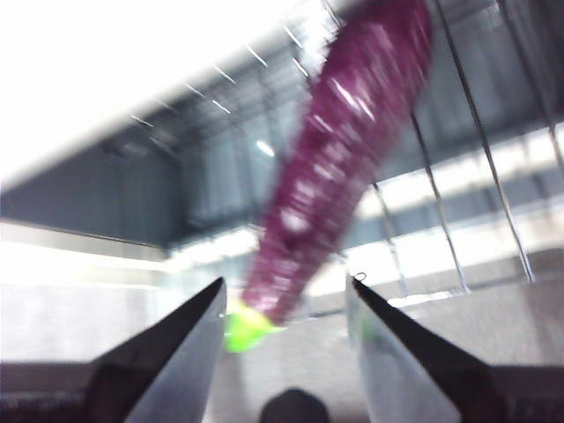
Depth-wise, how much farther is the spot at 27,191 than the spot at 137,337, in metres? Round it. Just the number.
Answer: 0.11
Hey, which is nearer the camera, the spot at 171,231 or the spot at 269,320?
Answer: spot at 269,320
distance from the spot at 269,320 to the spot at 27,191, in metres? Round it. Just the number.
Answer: 0.14
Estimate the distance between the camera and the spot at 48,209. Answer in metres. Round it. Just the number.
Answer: 0.21
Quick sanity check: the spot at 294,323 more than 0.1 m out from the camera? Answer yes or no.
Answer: yes
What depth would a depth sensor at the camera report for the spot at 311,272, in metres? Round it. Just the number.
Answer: 0.17
